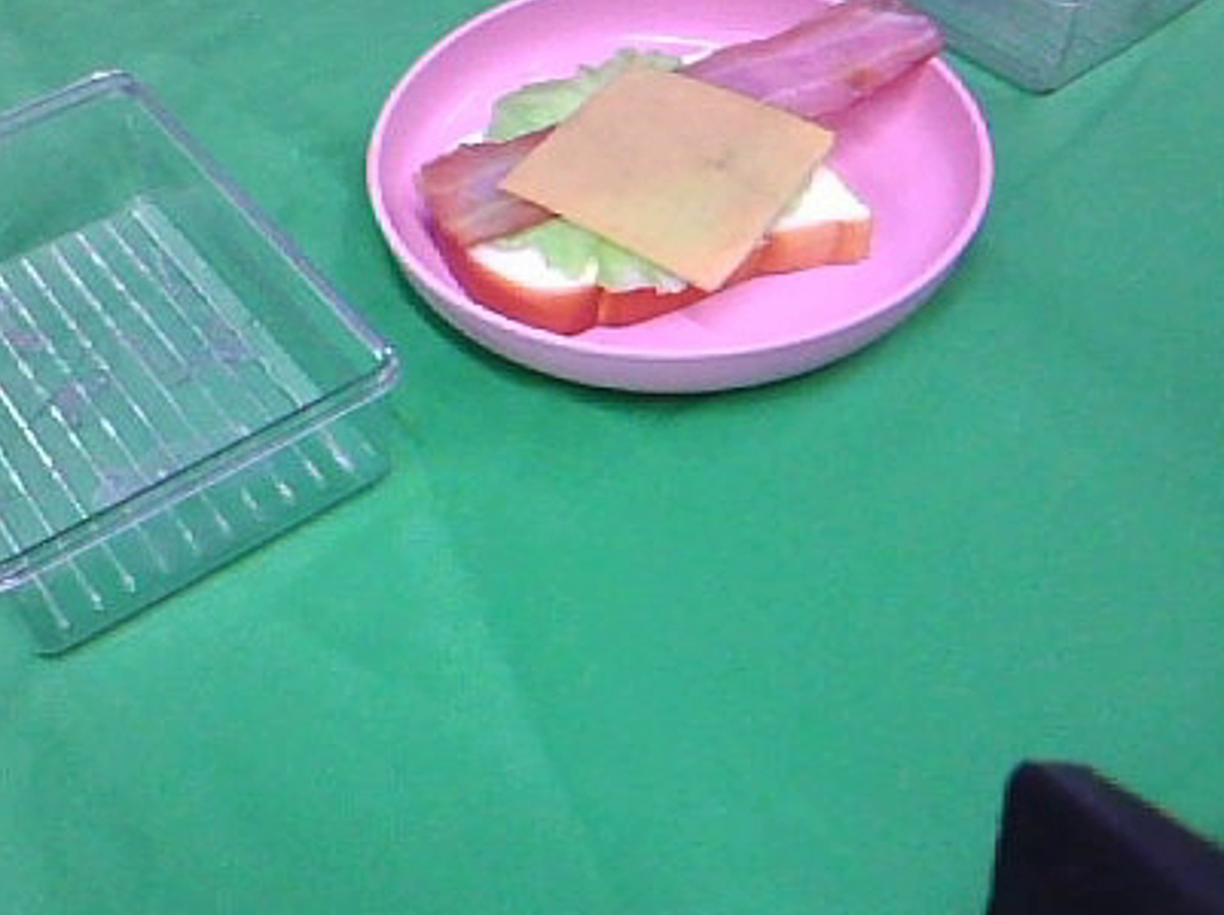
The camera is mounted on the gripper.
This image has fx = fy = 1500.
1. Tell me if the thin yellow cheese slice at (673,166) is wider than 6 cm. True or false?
true
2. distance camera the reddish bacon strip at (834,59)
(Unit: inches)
roughly 21.2 in
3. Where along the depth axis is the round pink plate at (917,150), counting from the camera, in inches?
roughly 21.0 in
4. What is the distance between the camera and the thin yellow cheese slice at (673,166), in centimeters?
roughly 51.3 cm
